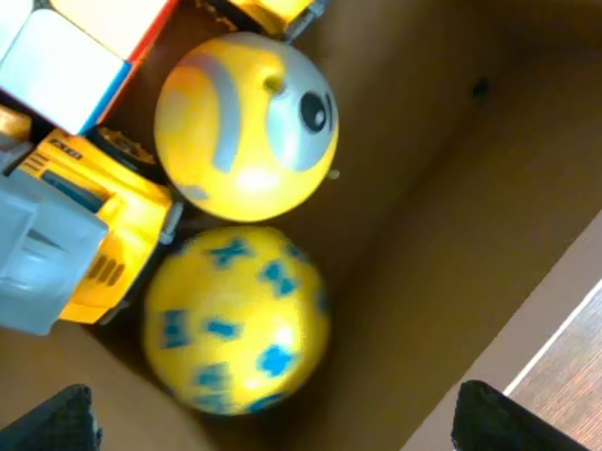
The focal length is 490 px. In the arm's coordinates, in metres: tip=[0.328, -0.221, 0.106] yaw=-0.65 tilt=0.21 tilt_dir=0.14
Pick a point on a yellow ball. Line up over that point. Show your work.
Yellow ball: pixel (237, 312)
Going straight down, the gripper lands at: (248, 285)
Offset right in the picture ≈ -0.004 m
Offset up in the picture ≈ -0.007 m
Picture right, in the arm's axes = (cos(yaw), sin(yaw)) = (cos(-0.65), sin(-0.65)) = (0.796, -0.605)
Picture up, in the arm's axes = (-sin(yaw), cos(yaw)) = (0.605, 0.796)
Move = offset right × picture right + offset up × picture up = -0.004 × (0.796, -0.605) + (-0.007) × (0.605, 0.796) = (-0.007, -0.003) m
New position = tip + move = (0.328, -0.221) + (-0.007, -0.003) = (0.321, -0.224) m
Distance to move = √((-0.007)² + (-0.003)²) = 0.008 m
Lined up before moving (within 0.02 m)? 0.008 < 0.02, so yes
